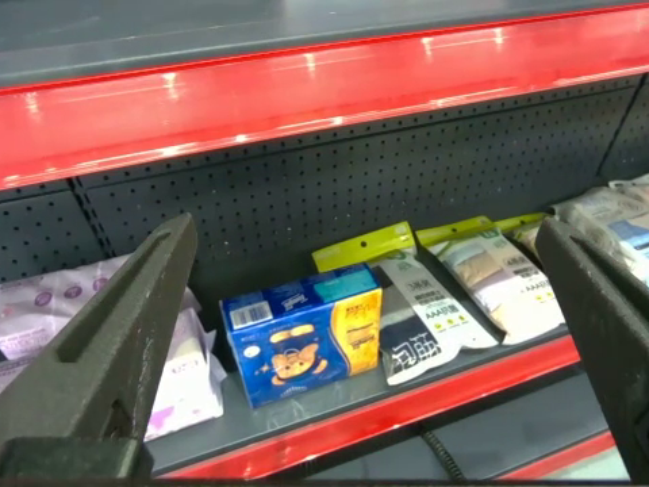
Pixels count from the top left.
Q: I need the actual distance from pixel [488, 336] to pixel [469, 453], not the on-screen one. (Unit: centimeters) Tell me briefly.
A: Around 42.1 centimeters, point to point.
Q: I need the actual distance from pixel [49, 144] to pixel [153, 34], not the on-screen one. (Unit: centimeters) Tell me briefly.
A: Around 7.4 centimeters, point to point.
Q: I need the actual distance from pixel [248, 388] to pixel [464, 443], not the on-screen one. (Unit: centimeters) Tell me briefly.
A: Around 56.7 centimeters, point to point.
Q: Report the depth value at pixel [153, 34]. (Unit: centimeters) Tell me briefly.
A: Around 22.5 centimeters.
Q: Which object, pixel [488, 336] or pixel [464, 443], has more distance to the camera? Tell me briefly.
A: That would be pixel [464, 443].
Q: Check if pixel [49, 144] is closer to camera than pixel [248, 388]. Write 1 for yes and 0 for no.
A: 1
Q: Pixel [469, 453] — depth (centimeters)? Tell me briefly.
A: It's about 84.6 centimeters away.
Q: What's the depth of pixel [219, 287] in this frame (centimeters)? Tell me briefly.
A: About 66.9 centimeters.
